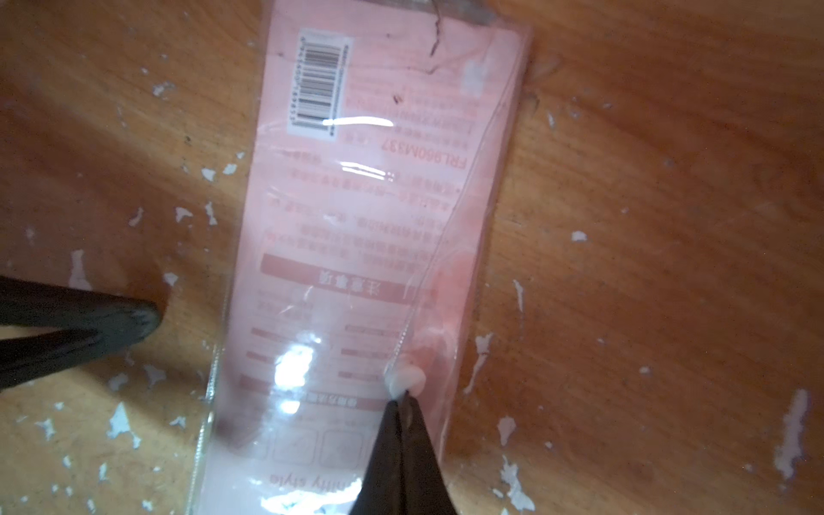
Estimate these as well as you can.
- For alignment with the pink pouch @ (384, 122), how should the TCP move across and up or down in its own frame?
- Shift 0.7 centimeters to the left and 8.1 centimeters up.
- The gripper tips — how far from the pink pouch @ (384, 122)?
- I'd put it at 9.1 centimeters.
